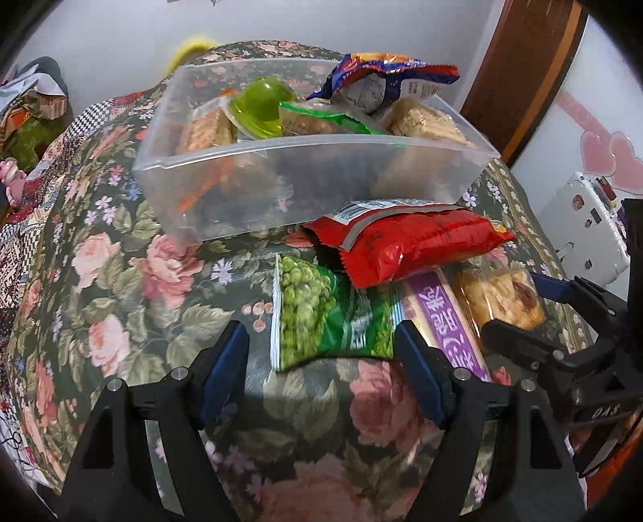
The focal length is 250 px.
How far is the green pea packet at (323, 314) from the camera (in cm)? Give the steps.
Real size ~ 6.4 cm
Edge pixels: (273, 312), (401, 319)
Size in pixels = sqrt((401 - 273)**2 + (319 - 312)**2) = 128 px
Distance = focal length * real size / size in pixels = 250 * 6.4 / 128 = 12.5 cm
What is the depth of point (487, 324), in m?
0.108
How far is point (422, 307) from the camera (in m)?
0.122
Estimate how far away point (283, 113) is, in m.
0.123
